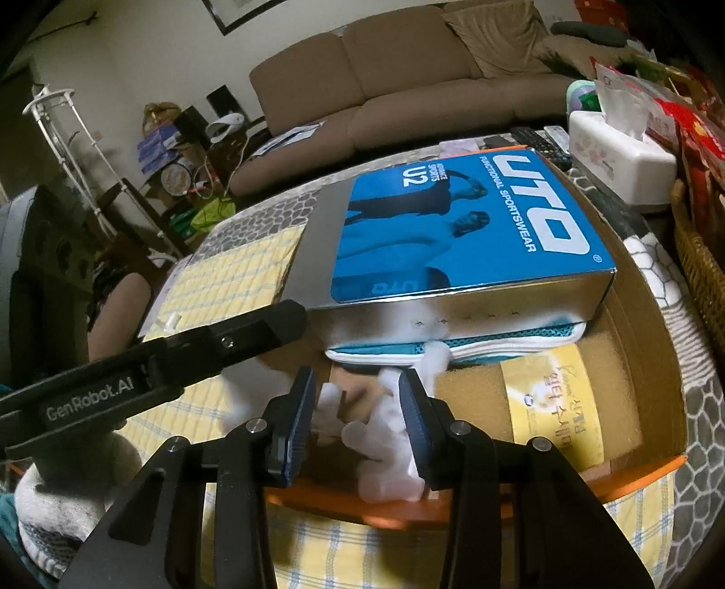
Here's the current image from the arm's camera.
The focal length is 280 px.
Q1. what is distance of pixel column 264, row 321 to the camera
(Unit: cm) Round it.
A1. 11 cm or so.

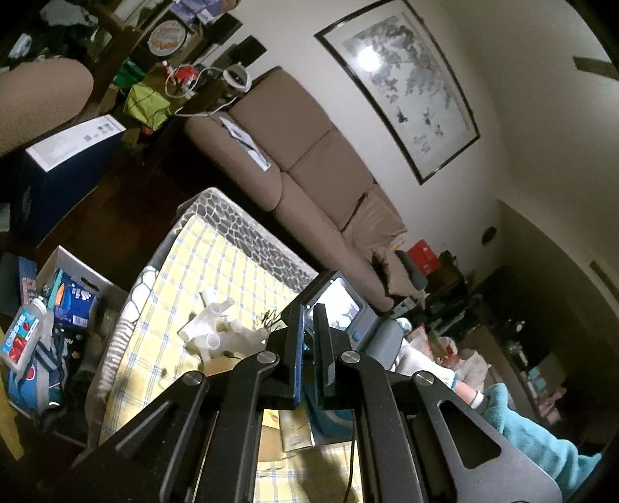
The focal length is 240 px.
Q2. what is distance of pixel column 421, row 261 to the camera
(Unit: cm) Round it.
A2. 240 cm or so.

